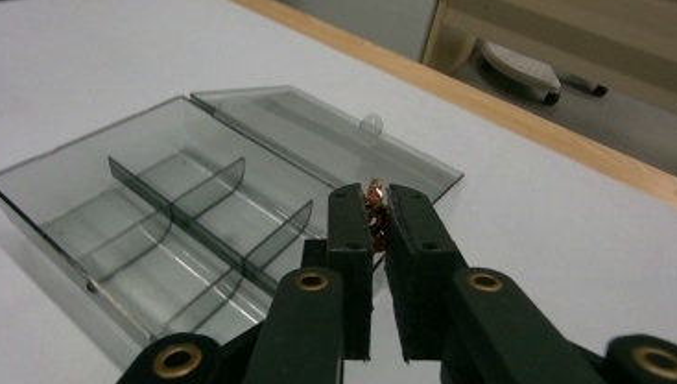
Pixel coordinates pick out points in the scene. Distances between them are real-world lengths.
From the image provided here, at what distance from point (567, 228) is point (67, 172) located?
0.34 meters

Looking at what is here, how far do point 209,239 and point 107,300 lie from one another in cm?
6.2

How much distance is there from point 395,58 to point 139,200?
0.36m

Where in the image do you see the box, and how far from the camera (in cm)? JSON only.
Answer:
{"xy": [163, 224], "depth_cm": 23.4}

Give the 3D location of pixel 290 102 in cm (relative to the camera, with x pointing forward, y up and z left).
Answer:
(36.5, 8.1, 4.4)

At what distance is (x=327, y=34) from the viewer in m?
0.52

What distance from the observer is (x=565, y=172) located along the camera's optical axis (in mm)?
348

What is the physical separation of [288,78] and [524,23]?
1081 mm

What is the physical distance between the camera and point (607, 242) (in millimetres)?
294

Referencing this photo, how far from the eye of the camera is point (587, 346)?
0.23 metres

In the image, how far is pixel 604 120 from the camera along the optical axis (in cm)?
170.4

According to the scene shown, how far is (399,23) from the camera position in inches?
55.03

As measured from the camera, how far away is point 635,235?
30.4cm

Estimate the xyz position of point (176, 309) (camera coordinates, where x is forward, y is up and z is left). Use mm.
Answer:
(210, -61, 85)

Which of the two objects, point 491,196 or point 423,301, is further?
point 491,196

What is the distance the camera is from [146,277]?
8.66 inches

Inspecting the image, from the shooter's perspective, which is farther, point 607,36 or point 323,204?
point 607,36

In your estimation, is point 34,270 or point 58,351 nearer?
point 58,351
